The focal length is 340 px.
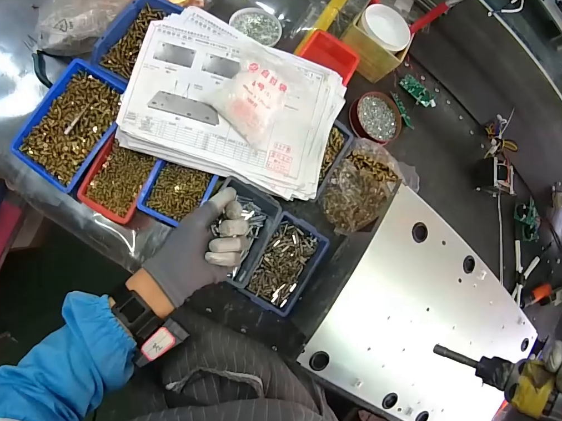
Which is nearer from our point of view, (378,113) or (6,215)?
(378,113)

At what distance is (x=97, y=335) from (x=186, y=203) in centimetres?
26.0

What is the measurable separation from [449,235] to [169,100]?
1.559ft

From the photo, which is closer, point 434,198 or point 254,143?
point 254,143

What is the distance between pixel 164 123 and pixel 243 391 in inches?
14.82

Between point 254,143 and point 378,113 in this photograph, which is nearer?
point 254,143

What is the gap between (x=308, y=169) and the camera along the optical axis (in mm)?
536

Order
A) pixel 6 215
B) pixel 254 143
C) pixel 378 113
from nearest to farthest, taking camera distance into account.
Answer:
pixel 254 143
pixel 378 113
pixel 6 215

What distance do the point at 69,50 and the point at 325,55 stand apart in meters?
0.48

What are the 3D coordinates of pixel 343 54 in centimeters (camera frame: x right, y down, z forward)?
(13.2, -29.5, 59.6)

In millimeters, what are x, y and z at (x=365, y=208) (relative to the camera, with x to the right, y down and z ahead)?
(154, -5, 603)

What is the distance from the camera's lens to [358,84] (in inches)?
24.59

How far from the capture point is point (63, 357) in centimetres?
26.6

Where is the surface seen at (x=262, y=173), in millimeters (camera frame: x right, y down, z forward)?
(-27, -55, 514)

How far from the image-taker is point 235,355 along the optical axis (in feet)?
1.22

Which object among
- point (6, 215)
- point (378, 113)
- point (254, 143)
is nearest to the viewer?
point (254, 143)

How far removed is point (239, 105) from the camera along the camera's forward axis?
1.512 ft

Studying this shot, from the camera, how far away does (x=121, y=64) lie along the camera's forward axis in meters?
0.50

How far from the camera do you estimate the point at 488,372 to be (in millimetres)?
220

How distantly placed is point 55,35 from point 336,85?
48.2 centimetres

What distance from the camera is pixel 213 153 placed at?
0.49 metres

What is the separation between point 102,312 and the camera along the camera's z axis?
31.2 cm

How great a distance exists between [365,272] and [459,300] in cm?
20.2
